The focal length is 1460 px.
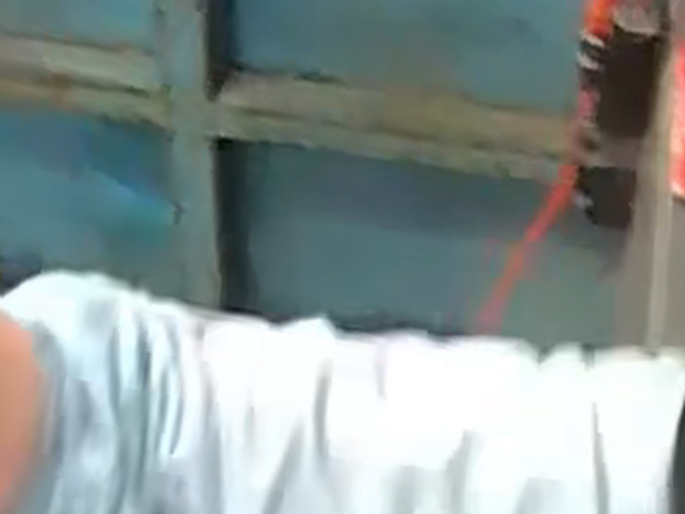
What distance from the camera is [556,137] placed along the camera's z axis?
1.35m

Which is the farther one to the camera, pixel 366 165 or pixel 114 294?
pixel 366 165

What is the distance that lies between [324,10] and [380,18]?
0.172ft

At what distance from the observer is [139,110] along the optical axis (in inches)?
56.06

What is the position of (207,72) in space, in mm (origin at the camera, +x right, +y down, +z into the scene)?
(-131, -179, 1401)

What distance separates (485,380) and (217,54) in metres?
1.06

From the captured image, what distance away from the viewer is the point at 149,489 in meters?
0.35

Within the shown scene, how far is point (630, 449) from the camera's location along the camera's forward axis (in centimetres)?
33.5

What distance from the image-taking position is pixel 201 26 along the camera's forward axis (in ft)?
4.47

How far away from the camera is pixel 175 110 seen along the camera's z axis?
4.635 feet

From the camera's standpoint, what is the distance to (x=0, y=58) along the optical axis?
4.665 ft

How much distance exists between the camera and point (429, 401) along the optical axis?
1.150 ft

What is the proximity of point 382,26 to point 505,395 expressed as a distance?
3.319 feet

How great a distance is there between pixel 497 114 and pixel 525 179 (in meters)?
0.07

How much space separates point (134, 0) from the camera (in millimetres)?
1348

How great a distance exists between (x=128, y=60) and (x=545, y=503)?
3.686ft

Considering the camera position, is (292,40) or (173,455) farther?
(292,40)

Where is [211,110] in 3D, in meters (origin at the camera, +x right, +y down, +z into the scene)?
(-0.128, -0.143, 1.411)

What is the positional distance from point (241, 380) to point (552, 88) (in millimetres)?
1009

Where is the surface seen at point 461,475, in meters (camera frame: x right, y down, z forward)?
(0.028, 0.050, 0.341)
